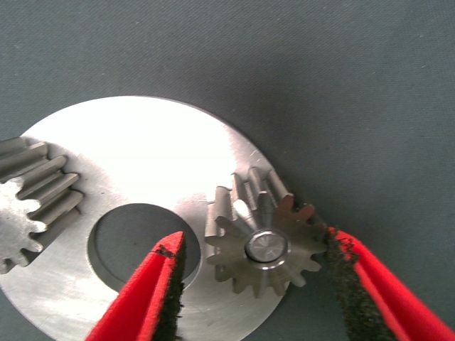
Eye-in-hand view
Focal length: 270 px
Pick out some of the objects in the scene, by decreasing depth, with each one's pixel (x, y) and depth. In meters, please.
1. round metal plate: [173, 156]; 0.109 m
2. silver metal gear: [257, 237]; 0.091 m
3. silver metal gear: [35, 193]; 0.090 m

